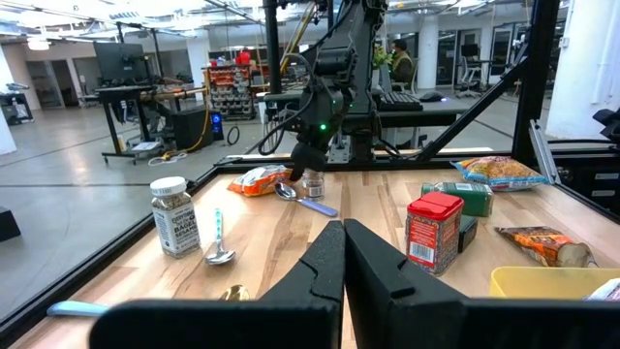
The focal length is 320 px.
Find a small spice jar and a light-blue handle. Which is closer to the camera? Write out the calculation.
Small spice jar: at (172, 206), depth ≈ 42.7 cm
Light-blue handle: at (325, 209), depth ≈ 55.7 cm
Depths: 42.7 < 55.7
Answer: small spice jar
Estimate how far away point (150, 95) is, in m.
4.257
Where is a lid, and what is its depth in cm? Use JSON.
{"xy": [169, 185], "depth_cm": 42.2}
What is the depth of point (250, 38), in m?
4.834
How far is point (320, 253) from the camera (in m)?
0.078
